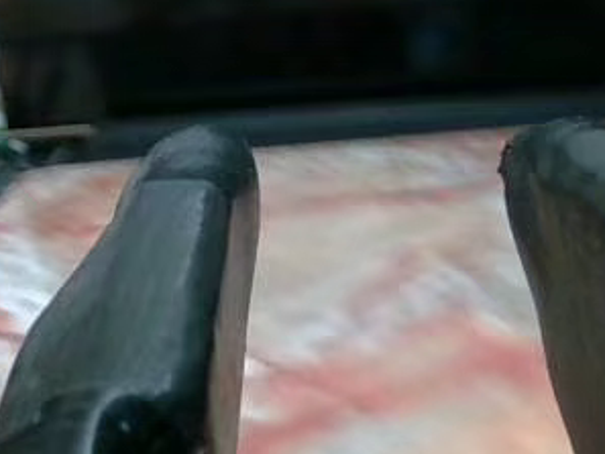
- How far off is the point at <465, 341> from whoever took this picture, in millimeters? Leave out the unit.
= 456
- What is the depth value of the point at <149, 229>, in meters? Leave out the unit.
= 0.069
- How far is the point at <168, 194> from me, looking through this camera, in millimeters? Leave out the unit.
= 74
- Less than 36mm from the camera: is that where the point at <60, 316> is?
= No
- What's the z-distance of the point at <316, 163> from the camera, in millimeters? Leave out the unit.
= 770
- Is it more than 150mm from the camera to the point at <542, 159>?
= No
